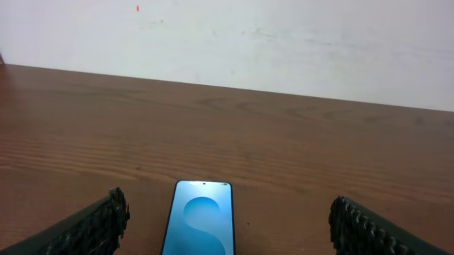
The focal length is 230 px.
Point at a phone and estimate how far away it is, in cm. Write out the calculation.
Pixel: (199, 234)
Edge pixels: (169, 217), (233, 217)
Apparent size = 233 - 169 = 64 px
Actual size ≈ 7.3 cm
Depth = focal length · actual size / apparent size = 230 · 7.3 / 64 = 26.2 cm
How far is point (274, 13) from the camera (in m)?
0.522
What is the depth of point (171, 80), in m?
0.605
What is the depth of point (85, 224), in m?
0.071
